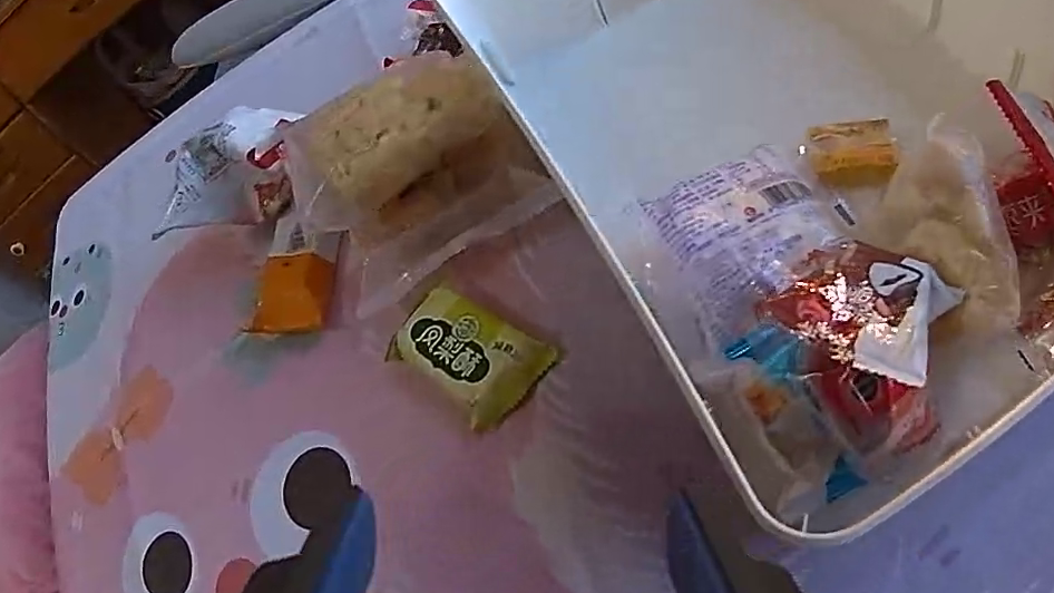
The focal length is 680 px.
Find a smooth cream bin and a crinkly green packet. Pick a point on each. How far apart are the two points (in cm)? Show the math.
Smooth cream bin: pixel (722, 48), depth ≈ 34.5 cm
Crinkly green packet: pixel (474, 356), depth ≈ 29.7 cm
Difference across the image ≈ 21.3 cm
Depth difference = 34.5 - 29.7 = 4.8 cm
Total distance = sqrt(difference across the image^2 + depth difference^2) = sqrt(21.3^2 + 4.8^2) = 21.8 cm
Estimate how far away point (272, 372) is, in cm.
35.7
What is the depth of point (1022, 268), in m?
0.230
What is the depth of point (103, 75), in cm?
127.6
